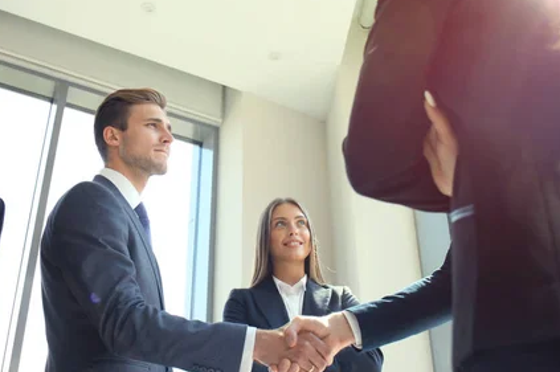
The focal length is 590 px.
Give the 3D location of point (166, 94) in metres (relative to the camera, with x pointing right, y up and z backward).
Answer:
(-0.82, 0.65, -4.20)

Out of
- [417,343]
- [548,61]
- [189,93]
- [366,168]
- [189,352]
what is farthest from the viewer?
[189,93]

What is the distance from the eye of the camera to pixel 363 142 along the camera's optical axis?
2.05ft

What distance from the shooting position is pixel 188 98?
170 inches

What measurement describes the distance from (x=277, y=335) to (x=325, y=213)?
287 centimetres

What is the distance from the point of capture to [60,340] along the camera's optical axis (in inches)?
51.4

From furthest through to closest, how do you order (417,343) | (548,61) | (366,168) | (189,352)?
1. (417,343)
2. (189,352)
3. (366,168)
4. (548,61)

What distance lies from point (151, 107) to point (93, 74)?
220 centimetres

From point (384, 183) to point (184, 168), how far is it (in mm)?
3883

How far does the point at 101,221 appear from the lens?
4.51 feet

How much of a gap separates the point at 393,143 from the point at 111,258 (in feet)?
2.87

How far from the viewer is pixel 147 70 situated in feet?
13.8

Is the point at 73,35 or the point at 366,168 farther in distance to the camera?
the point at 73,35

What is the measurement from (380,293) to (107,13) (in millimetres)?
2377

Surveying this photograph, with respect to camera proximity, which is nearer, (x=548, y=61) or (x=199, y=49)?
(x=548, y=61)

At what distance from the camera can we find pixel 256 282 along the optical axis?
2.34m

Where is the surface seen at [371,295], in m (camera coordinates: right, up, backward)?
(0.54, -0.65, -3.54)

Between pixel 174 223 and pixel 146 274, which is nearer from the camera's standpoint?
pixel 146 274

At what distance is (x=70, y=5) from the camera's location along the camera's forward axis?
138 inches

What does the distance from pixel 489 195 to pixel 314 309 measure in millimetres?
1713

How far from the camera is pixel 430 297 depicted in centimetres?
105

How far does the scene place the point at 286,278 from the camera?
2387 millimetres

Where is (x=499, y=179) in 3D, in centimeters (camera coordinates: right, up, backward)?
(18, 1, -49)
